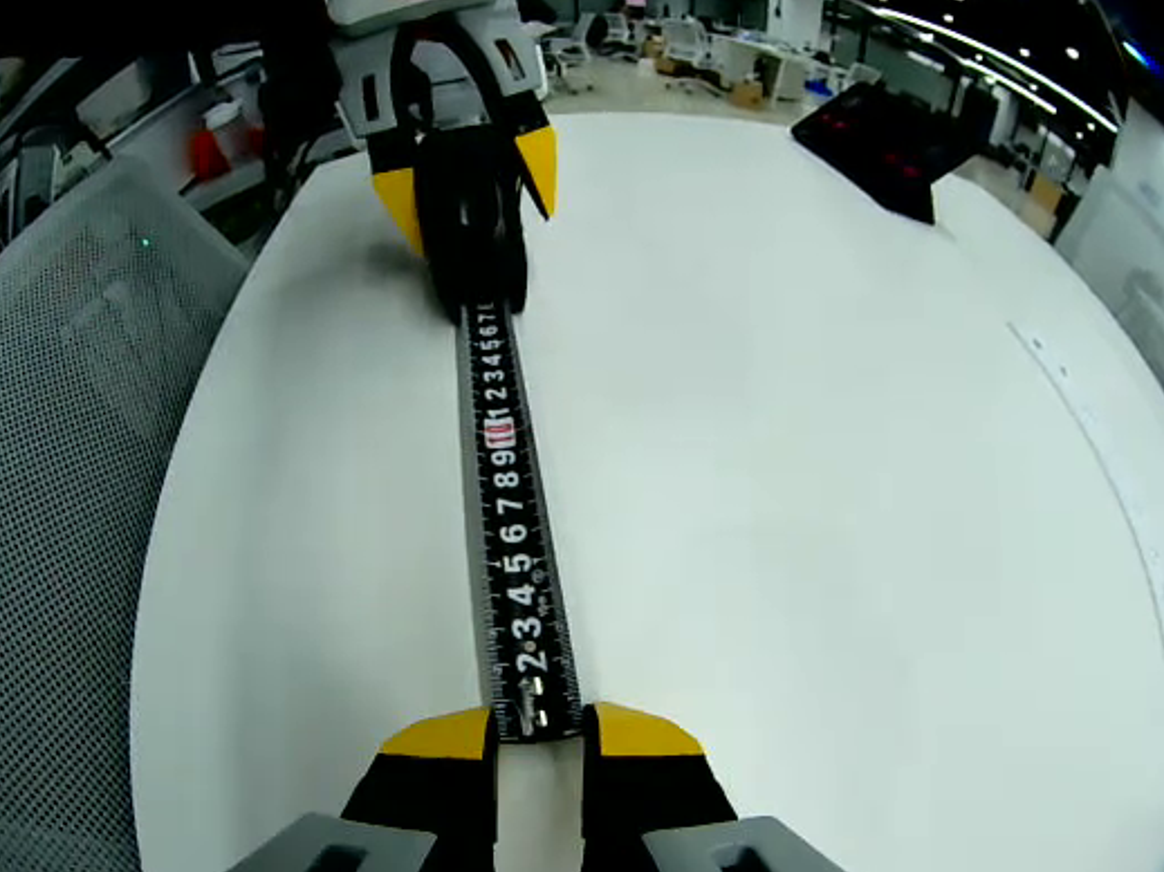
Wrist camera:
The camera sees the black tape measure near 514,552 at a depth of 14 centimetres.
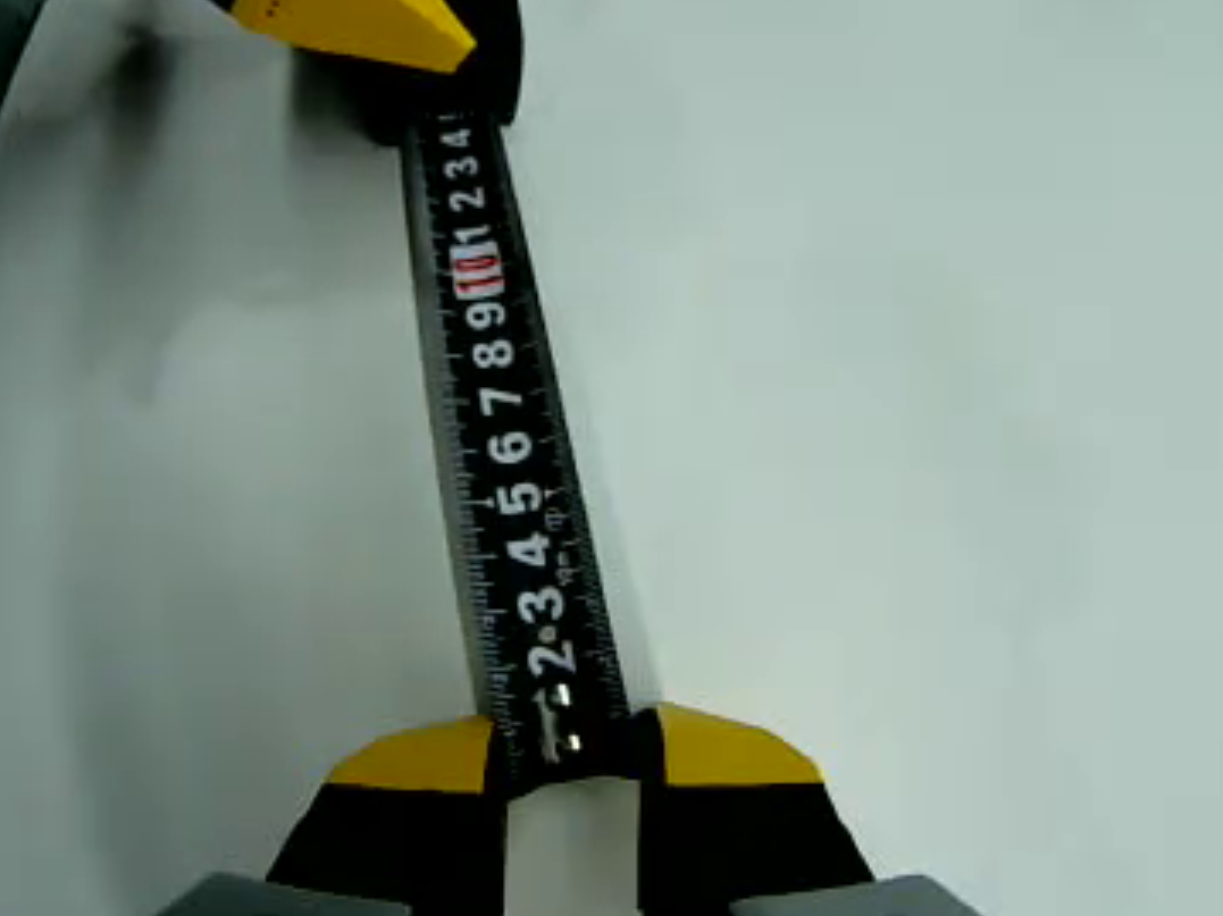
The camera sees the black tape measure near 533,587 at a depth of 11 centimetres.
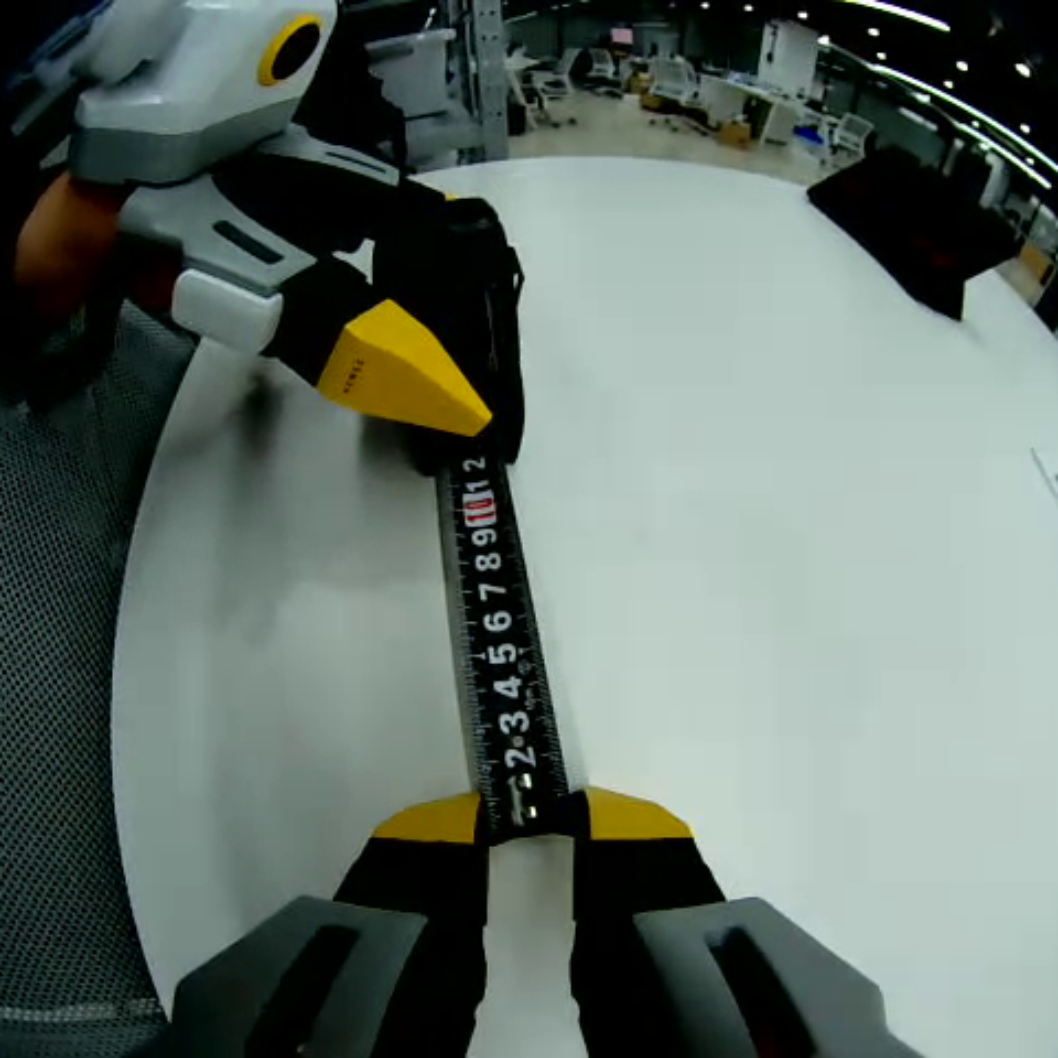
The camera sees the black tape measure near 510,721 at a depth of 11 centimetres.
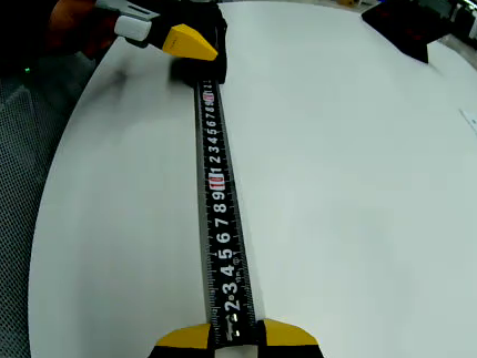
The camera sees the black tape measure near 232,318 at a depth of 11 centimetres.
